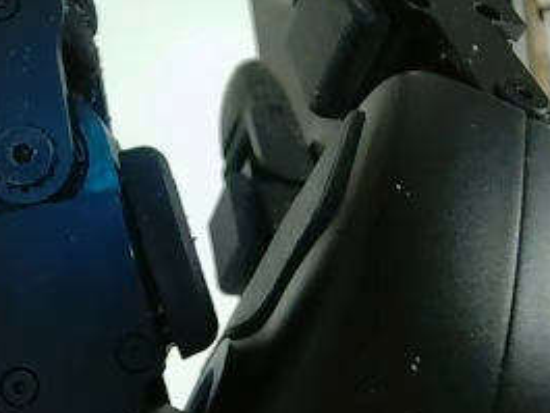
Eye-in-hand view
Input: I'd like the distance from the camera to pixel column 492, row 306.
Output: Approximately 6.3 cm
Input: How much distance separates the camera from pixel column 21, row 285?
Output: Approximately 6.7 cm
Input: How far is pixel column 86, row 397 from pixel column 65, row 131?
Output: Approximately 3.0 cm
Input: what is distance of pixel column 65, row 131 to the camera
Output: Approximately 6.8 cm
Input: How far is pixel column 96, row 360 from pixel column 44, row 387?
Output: Approximately 0.6 cm
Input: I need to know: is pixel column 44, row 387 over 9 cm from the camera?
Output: No
